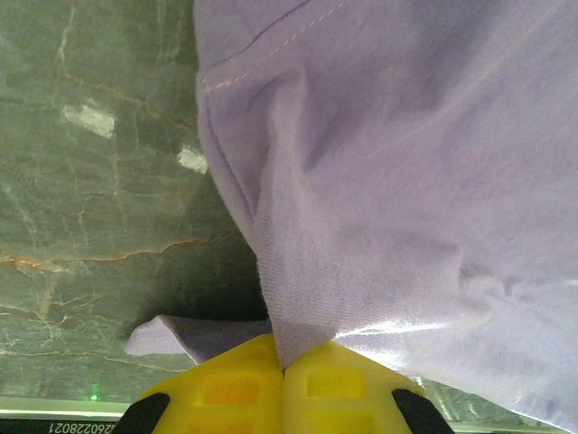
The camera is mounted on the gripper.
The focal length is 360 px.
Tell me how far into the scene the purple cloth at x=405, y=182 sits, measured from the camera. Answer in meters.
0.15
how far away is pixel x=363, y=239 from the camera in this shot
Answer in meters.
0.16
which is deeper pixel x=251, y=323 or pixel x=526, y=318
pixel x=526, y=318
